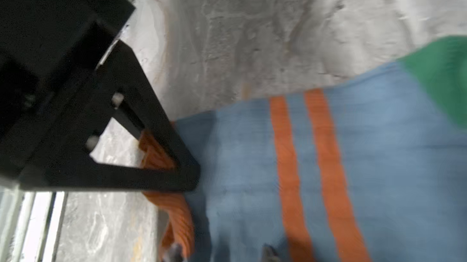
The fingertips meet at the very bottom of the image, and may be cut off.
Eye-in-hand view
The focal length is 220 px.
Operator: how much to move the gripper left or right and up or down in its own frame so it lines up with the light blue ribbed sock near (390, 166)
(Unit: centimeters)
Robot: 7.8 centimeters to the right, 3.3 centimeters up
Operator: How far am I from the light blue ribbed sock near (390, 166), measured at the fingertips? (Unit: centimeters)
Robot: 8.7 centimeters
